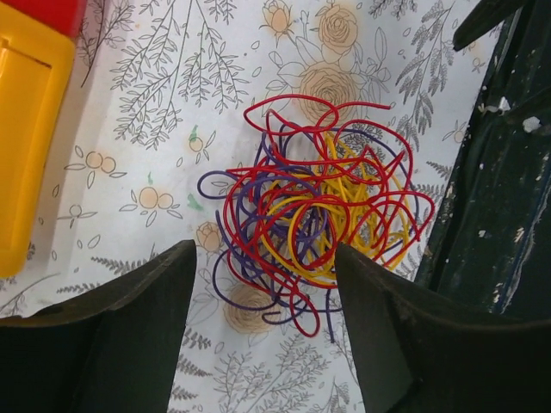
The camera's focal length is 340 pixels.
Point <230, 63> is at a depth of 8 in.
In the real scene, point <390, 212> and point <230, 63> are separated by 6 in, point to point.
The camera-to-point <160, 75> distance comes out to 8 in.
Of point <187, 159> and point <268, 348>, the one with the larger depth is point <268, 348>.
